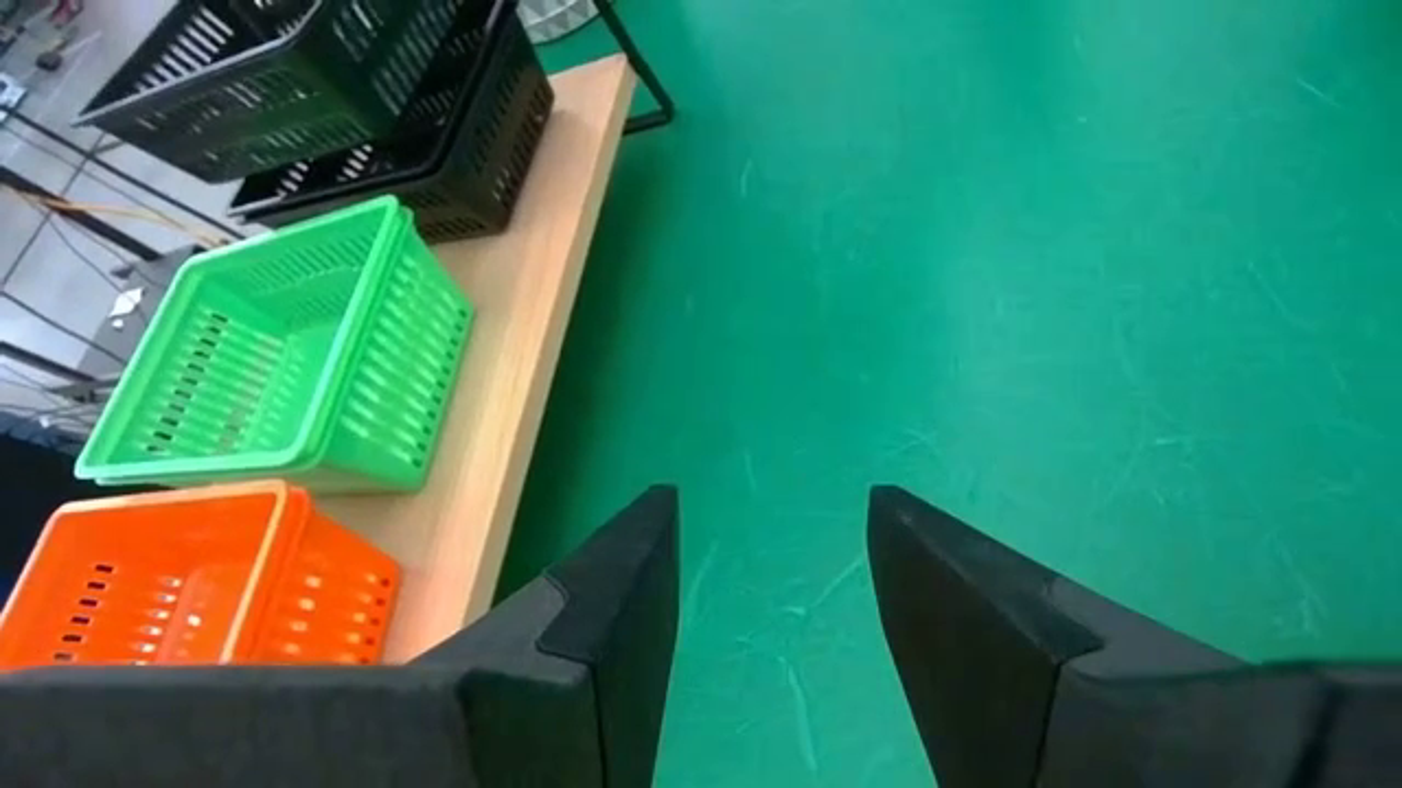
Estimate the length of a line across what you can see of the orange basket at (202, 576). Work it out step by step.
Physical size: about 15.2 cm
Edges: (21, 576), (398, 571)
Size in the image = sqrt((398 - 21)^2 + (576 - 571)^2) = 377 px
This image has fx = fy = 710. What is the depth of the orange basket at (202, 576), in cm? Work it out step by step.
Depth = focal length * physical size / size in the image = 710 * 15.2 / 377 = 28.6 cm
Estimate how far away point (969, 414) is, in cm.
24.9
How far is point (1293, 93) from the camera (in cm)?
24.8
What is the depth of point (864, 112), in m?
0.338
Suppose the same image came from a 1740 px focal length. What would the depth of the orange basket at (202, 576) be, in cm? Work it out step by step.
Depth = focal length * physical size / size in the image = 1740 * 15.2 / 377 = 70.2 cm
